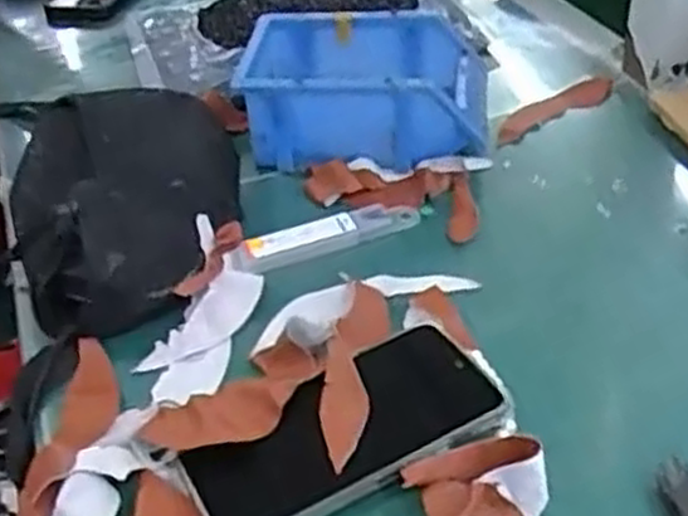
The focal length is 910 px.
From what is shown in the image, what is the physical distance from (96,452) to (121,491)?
23mm

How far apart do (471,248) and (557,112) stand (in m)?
0.183

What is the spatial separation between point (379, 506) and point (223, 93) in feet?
1.373

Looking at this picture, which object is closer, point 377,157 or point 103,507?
point 103,507

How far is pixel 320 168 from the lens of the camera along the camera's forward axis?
669 millimetres

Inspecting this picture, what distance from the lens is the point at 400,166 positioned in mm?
673

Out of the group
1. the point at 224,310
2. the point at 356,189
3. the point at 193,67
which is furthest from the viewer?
the point at 193,67

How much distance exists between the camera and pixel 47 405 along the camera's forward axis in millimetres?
512

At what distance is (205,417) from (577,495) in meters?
0.189

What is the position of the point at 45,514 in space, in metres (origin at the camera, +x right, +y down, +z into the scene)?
(-0.149, 0.128, 0.452)

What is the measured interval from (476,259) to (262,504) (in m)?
0.232

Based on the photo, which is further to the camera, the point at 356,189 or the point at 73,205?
the point at 356,189

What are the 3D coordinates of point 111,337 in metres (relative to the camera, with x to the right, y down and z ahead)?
(-0.144, 0.049, 0.556)

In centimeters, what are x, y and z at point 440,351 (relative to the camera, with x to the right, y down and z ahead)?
(5.2, 5.1, 51.4)

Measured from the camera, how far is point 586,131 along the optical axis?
28.12 inches

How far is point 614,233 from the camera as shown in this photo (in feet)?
2.036

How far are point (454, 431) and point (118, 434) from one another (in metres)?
0.171

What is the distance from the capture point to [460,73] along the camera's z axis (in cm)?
72.0

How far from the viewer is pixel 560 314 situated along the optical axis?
568mm

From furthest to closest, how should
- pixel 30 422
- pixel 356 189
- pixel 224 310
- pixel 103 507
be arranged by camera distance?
pixel 356 189, pixel 224 310, pixel 30 422, pixel 103 507

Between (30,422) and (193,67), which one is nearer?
(30,422)

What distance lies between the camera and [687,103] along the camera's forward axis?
701 mm

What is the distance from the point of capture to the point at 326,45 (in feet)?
2.426
